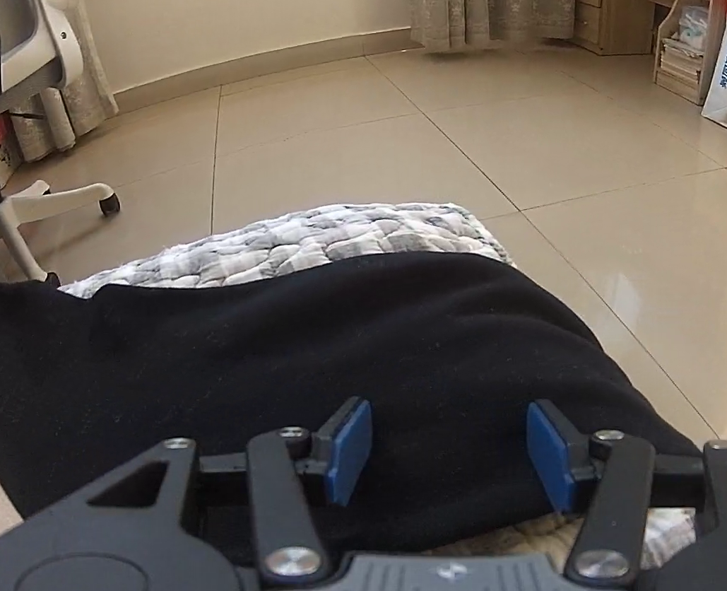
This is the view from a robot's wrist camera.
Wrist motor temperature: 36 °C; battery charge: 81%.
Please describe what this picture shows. A two-jaw gripper with blue pads is positioned above a black piece of fabric lying on a quilted grey and white surface, with a beige tiled floor, curtains and part of a wheeled chair in the background.
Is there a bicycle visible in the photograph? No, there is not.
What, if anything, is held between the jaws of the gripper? Nothing is held between them.
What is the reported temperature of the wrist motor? 36 °C
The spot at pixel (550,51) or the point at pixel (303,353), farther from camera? spot at pixel (550,51)
